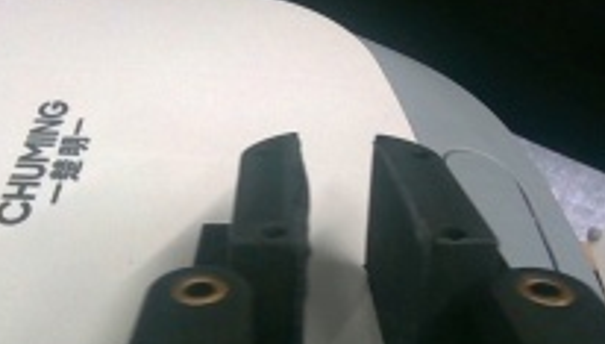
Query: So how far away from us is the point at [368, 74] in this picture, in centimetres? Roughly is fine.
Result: 17 cm
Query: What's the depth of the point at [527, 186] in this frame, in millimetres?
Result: 153 mm
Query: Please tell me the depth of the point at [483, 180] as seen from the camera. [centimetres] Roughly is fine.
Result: 15 cm
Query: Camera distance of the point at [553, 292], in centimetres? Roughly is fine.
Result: 7 cm
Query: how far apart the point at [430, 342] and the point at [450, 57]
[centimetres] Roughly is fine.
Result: 136 cm
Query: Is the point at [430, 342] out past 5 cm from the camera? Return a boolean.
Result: true
